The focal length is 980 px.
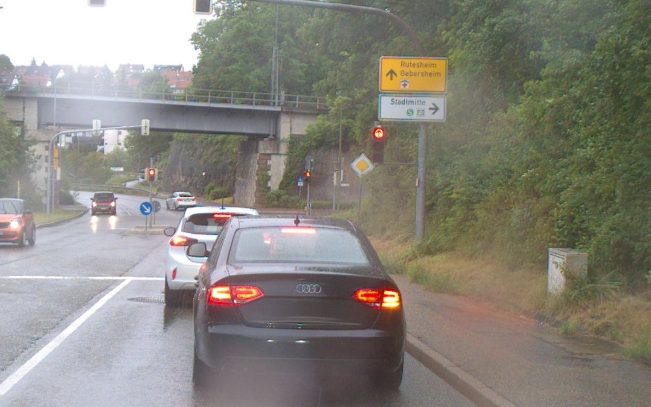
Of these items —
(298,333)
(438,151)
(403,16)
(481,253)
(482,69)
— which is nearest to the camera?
(298,333)

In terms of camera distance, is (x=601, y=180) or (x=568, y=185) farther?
(x=568, y=185)

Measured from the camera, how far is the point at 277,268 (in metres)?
7.48

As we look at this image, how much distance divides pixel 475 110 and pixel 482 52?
1266 millimetres

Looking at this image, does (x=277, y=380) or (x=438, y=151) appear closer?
(x=277, y=380)

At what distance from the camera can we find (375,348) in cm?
745

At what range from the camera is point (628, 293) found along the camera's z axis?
1310 centimetres

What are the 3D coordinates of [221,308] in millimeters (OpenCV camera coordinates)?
(-797, 770, 7448)

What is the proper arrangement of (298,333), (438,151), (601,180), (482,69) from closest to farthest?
(298,333) → (601,180) → (482,69) → (438,151)

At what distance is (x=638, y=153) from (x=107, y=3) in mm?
13599

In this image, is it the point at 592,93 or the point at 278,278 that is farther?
the point at 592,93

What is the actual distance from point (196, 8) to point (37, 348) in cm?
1385

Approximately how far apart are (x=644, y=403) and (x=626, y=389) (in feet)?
2.21

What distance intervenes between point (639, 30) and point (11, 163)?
186 feet

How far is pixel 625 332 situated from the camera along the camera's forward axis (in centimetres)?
1164

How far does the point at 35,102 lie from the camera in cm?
7625

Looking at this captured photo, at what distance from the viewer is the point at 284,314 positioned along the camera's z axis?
745 cm

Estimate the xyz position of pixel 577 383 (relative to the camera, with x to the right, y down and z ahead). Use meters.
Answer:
(2.08, 1.42, 8.28)

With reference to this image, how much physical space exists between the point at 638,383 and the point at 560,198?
7.18 meters

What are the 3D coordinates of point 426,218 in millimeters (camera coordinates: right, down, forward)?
(2610, 363, 25798)

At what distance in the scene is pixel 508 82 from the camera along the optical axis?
23208 mm

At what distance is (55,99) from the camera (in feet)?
255

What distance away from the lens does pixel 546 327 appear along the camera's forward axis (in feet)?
42.1
